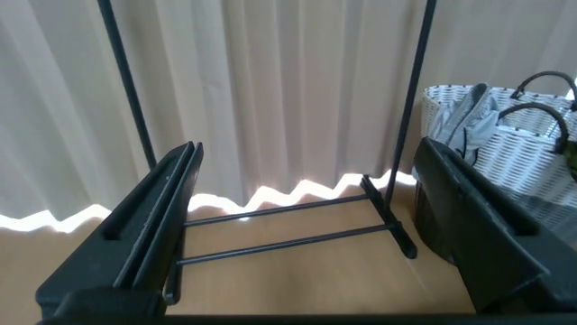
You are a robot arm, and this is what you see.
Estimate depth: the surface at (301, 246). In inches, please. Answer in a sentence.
I'd estimate 39.2 inches.

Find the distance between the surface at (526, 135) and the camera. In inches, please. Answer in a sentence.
The camera is 25.6 inches from the surface at (526, 135).

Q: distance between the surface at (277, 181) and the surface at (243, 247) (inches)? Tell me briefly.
Close to 11.2 inches.

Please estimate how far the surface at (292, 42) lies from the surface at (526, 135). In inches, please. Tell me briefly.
Just about 25.1 inches.

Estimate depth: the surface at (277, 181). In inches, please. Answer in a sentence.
It's roughly 45.4 inches from the lens.

